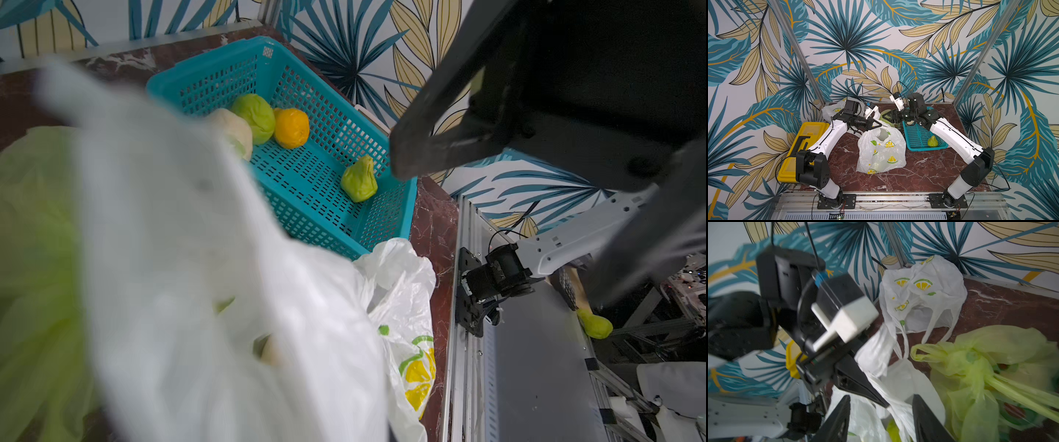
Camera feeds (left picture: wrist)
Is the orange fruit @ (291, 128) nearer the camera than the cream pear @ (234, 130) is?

nope

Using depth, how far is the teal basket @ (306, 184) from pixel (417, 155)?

roughly 39.3 cm

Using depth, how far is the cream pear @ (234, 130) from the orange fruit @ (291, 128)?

roughly 10.6 cm

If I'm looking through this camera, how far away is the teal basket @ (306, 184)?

roughly 45.4 cm

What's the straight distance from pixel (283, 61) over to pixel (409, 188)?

roughly 30.3 cm

